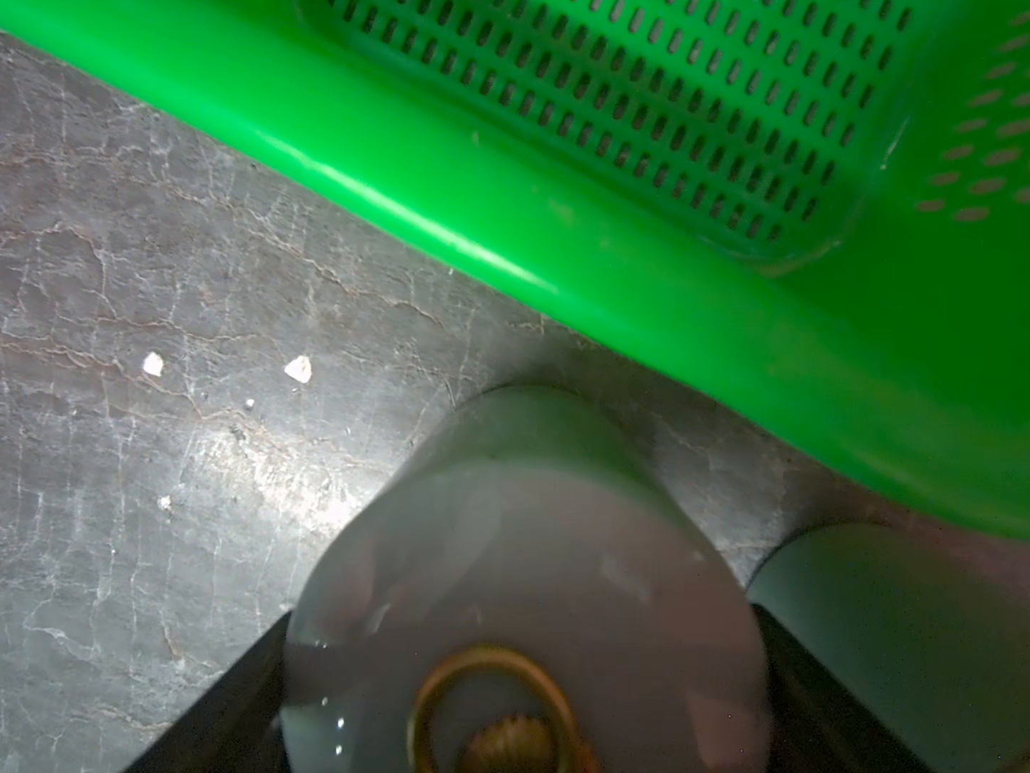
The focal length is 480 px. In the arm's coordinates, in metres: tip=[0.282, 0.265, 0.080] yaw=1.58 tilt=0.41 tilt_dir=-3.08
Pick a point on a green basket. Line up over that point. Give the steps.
Green basket: pixel (580, 54)
Where the gripper would land: (522, 513)
Gap right in the picture ≈ 0.017 m
Gap up in the picture ≈ 0.138 m
Picture right, in the arm's axes = (cos(yaw), sin(yaw)) = (cos(1.58), sin(1.58)) = (-0.009, 1.000)
Picture up, in the arm's axes = (-sin(yaw), cos(yaw)) = (-1.000, -0.009)
Move = gap right × picture right + gap up × picture up = 0.017 × (-0.009, 1.000) + 0.138 × (-1.000, -0.009) = (-0.138, 0.016) m
Target = tip + move = (0.282, 0.265) + (-0.138, 0.016) = (0.144, 0.281) m
Length of the move = √((-0.138)² + 0.016²) = 0.139 m
Lined up before moving (within 0.02 m)? 0.139 ≥ 0.02, so no
